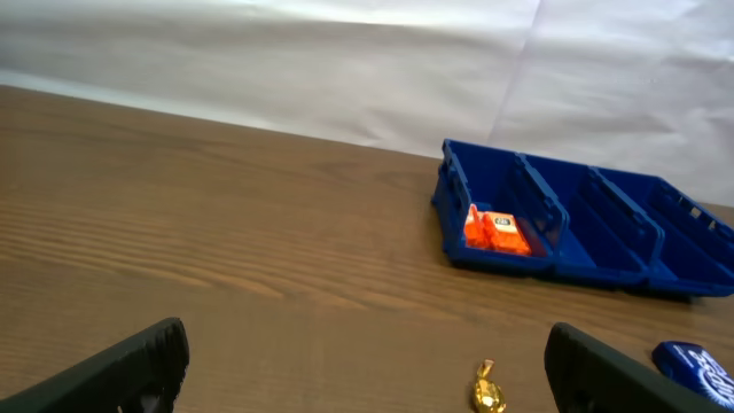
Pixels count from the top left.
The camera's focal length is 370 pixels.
in-plane offset from the gripper's centerline to the blue packet: Right: 25.2 cm, down: 17.0 cm
viewer distance to the blue packet: 29.7 cm
